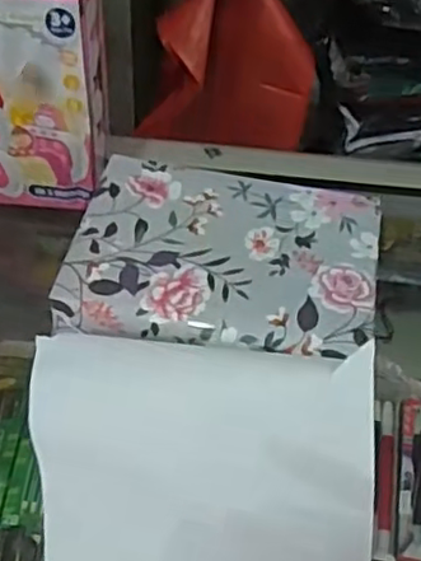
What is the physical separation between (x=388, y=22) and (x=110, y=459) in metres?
0.972

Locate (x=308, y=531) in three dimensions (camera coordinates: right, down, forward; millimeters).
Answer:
(42, 108, 313)

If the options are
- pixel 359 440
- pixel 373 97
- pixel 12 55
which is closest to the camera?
pixel 359 440

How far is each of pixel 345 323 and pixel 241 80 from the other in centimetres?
88.5

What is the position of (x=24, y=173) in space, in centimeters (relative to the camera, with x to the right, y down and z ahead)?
(-11.7, -6.7, 47.8)

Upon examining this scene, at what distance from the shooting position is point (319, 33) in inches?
51.22

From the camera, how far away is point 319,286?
0.353m

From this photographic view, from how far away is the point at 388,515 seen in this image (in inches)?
22.84

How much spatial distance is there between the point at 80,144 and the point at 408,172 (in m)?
0.236

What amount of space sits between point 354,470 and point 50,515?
14.1 cm

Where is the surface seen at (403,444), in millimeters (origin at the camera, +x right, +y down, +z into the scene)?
(159, 135, 609)

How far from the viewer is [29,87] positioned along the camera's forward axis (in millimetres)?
434

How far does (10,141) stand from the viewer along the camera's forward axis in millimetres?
462

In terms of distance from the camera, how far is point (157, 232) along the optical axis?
0.376m

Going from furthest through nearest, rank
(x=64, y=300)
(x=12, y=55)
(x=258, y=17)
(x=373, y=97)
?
(x=373, y=97) → (x=258, y=17) → (x=12, y=55) → (x=64, y=300)

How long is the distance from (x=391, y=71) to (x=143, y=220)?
3.091 feet

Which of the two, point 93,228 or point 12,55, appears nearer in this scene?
point 93,228

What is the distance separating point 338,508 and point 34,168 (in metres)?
0.285

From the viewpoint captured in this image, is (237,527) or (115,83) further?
(115,83)

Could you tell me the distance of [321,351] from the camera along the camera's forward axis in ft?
1.092

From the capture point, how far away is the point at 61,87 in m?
0.432

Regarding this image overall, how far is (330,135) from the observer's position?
137.2cm
